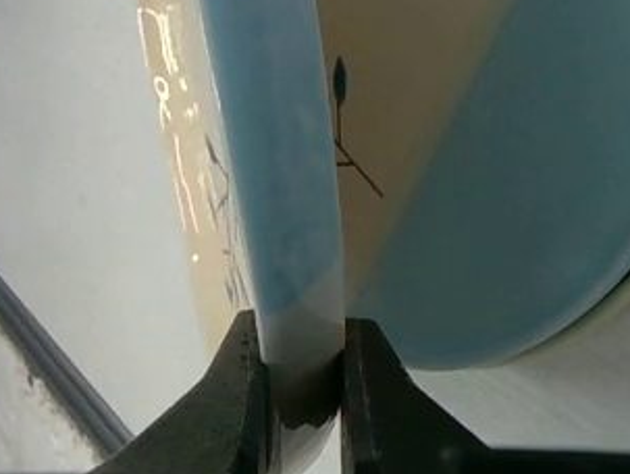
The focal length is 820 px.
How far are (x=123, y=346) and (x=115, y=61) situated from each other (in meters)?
0.155

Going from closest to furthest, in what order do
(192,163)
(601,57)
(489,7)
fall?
1. (601,57)
2. (489,7)
3. (192,163)

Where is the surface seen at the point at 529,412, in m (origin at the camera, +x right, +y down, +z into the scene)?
(0.059, 0.048, 0.228)

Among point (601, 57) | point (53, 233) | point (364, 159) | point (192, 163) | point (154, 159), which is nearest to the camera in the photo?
point (601, 57)

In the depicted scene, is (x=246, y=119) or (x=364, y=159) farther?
(x=364, y=159)

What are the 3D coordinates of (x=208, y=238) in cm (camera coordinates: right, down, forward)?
(-4.5, 0.0, 34.7)

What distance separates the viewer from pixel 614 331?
0.202 metres

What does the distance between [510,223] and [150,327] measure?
0.257 metres

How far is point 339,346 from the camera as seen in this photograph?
0.122 meters

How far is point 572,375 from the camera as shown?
21.4cm

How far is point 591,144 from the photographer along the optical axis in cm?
18.5

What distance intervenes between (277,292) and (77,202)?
39.3cm

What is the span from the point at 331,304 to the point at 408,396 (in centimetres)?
2.0

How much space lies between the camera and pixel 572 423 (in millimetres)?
216

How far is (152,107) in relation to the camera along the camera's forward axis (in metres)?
0.387

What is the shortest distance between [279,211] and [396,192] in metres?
0.138

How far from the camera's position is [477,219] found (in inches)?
8.51

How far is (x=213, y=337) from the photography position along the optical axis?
14.30 inches

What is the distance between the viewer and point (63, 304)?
52.3 cm

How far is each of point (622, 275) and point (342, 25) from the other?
11.7 centimetres

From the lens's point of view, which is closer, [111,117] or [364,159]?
[364,159]

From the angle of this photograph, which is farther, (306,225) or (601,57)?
(601,57)

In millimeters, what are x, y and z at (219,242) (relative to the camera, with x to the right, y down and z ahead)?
(-40, 2, 340)
